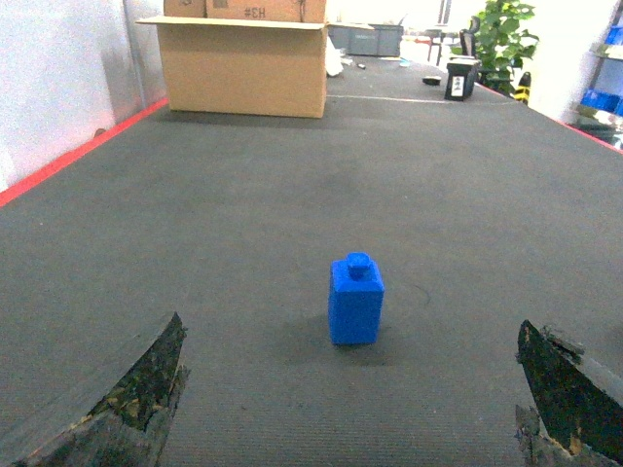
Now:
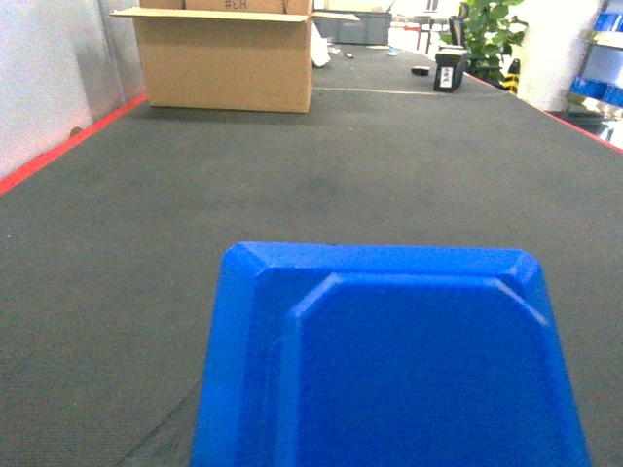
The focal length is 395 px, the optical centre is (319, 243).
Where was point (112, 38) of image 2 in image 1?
[136, 45]
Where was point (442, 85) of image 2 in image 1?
[453, 93]
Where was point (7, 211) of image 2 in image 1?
[38, 202]
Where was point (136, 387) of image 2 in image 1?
hidden
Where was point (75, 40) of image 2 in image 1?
[102, 46]
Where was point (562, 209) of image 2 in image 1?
[572, 209]
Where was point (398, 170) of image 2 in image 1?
[411, 171]
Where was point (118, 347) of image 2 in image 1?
[146, 323]
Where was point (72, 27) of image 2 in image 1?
[100, 34]
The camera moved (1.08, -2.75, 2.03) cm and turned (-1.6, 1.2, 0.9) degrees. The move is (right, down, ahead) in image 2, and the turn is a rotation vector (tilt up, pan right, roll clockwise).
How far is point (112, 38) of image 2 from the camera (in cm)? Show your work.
Match in image 1: (136, 45)
Lens distortion: small
Corrected for the turn = (136, 45) rotated by (1.6, -1.2, -0.9) degrees = (120, 32)
Parallax in x = 120 - 112 = 8 px, too small to triangulate
Depth ≈ 109.4 cm
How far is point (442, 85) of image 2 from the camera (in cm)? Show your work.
Match in image 1: (453, 93)
Lens distortion: small
Corrected for the turn = (453, 93) rotated by (1.6, -1.2, -0.9) degrees = (443, 79)
Parallax in y = 79 - 85 = -6 px, too small to triangulate
Depth ≈ 148.6 cm
